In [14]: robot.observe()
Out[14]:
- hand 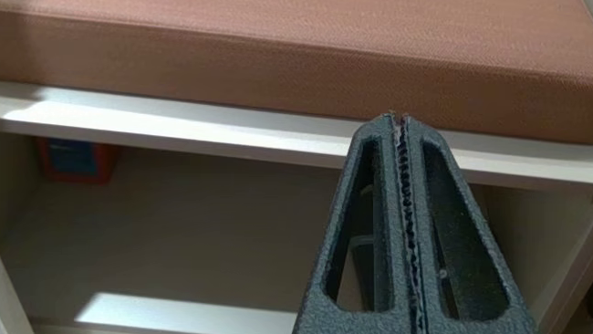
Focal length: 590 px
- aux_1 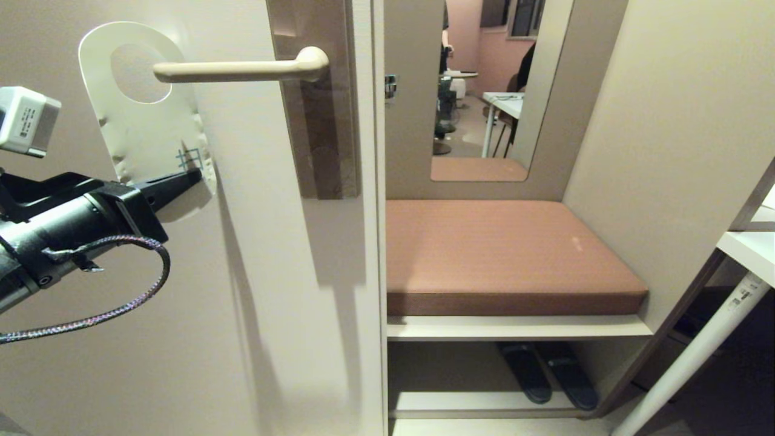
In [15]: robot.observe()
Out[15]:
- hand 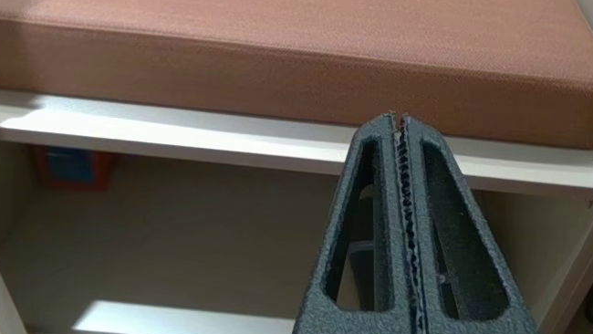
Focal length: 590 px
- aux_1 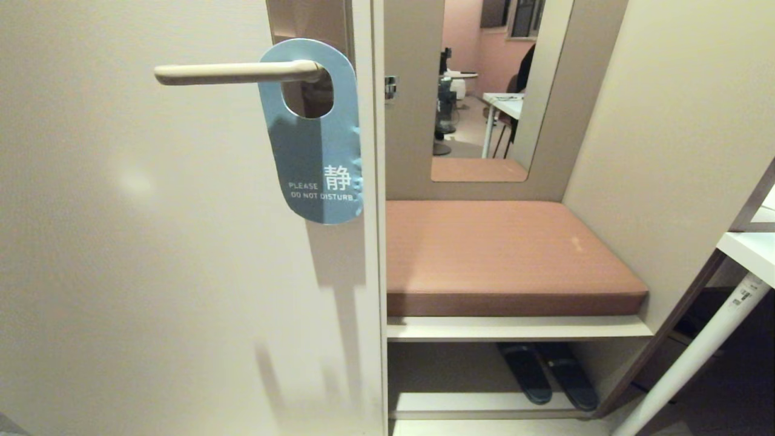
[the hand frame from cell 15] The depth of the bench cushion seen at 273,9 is 0.606m.
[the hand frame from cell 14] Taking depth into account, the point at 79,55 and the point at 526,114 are 0.453m apart.
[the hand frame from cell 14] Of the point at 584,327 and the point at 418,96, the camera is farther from the point at 584,327.
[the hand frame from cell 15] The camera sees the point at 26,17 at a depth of 0.579m.
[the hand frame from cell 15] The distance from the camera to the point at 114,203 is 0.985m.
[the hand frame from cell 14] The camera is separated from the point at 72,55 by 0.601m.
